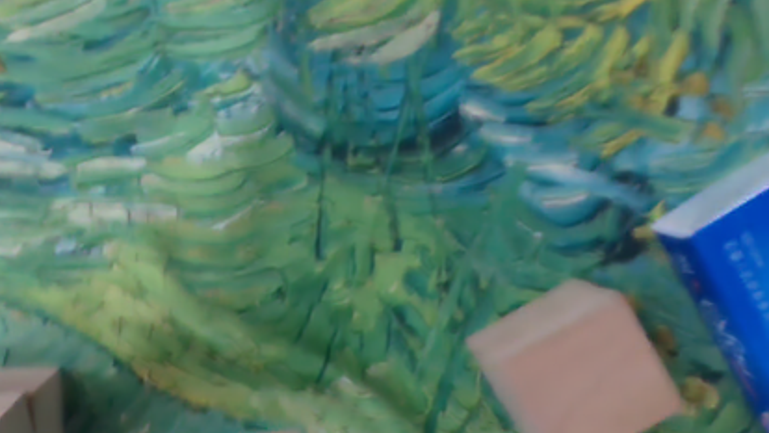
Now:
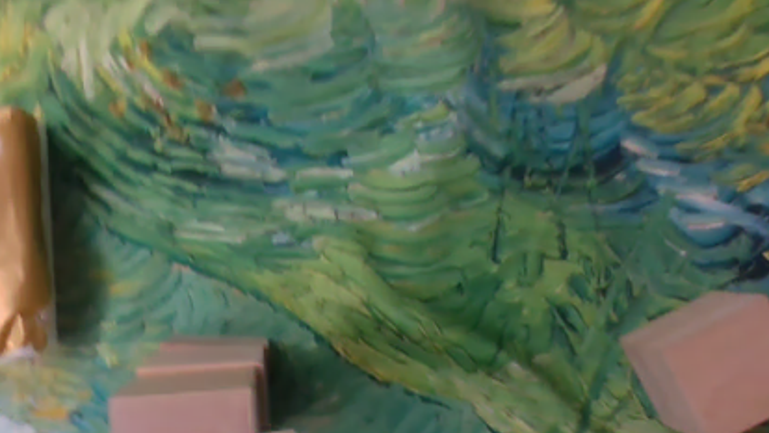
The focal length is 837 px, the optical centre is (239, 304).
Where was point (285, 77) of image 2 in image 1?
[50, 47]
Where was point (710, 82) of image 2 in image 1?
[566, 25]
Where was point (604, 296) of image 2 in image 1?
[447, 291]
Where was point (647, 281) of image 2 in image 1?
[496, 271]
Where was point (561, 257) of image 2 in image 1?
[395, 249]
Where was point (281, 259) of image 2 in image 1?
[68, 271]
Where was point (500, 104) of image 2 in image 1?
[314, 69]
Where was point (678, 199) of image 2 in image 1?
[531, 171]
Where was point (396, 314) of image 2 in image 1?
[205, 331]
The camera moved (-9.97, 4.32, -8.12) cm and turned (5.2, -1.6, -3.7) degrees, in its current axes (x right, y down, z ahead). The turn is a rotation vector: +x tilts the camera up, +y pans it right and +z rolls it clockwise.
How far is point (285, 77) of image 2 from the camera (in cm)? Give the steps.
Same point in image 1: (50, 47)
Lens distortion: small
With the camera's turn undone = (50, 47) rotated by (-5.2, 1.6, 3.7) degrees = (93, 119)
Parallax in x = 93 - 285 = -192 px
Pixels from centre = 93 - 239 = -146 px
Depth = (focal length * move right - pixels from centre * move ahead) / parallax = (837 * (-9.97) - (-146) * (-8.12)) / (-192) = (-8344.89 - 1185.52) / (-192) = -9530.41 / (-192) = 49.6 cm
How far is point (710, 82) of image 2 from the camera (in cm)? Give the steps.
Same point in image 1: (566, 25)
Lens distortion: small
With the camera's turn undone = (566, 25) rotated by (-5.2, 1.6, 3.7) degrees = (600, 126)
Parallax in x = 600 - 710 = -110 px
Pixels from centre = 600 - 239 = 361 px
Depth = (focal length * move right - pixels from centre * move ahead) / parallax = (837 * (-9.97) - 361 * (-8.12)) / (-110) = (-8344.89 - (-2931.32)) / (-110) = -5413.57 / (-110) = 49.2 cm
